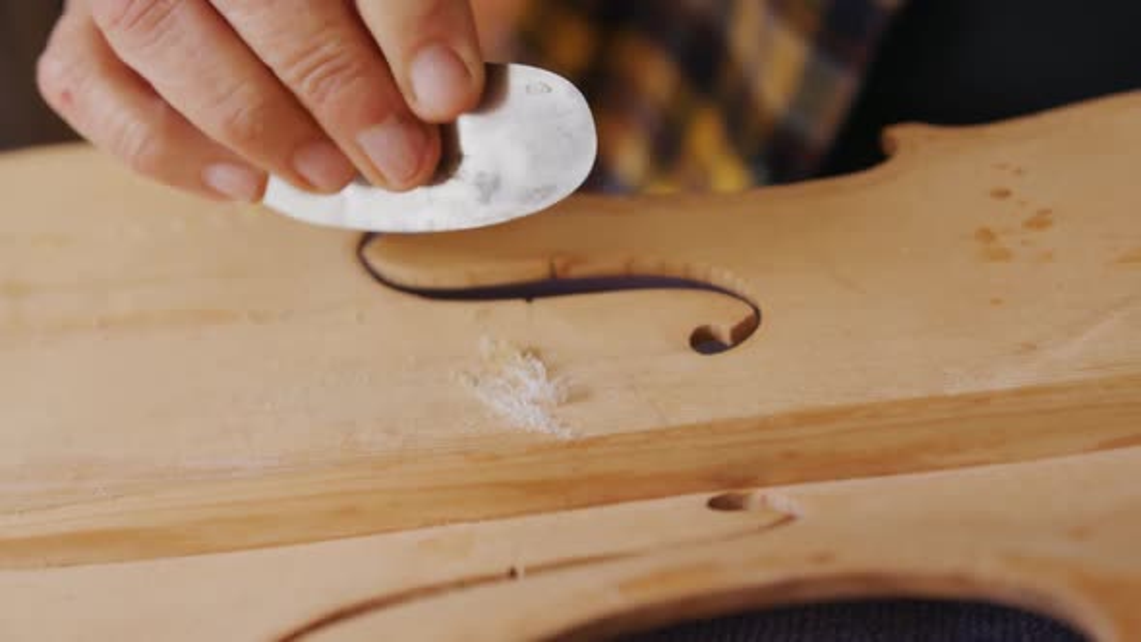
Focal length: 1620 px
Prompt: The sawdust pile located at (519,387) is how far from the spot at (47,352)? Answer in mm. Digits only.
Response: 108

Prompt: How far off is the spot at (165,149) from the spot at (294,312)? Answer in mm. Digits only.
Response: 51

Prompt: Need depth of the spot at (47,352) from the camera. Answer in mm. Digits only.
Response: 359

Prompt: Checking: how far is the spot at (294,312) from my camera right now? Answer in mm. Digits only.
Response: 361

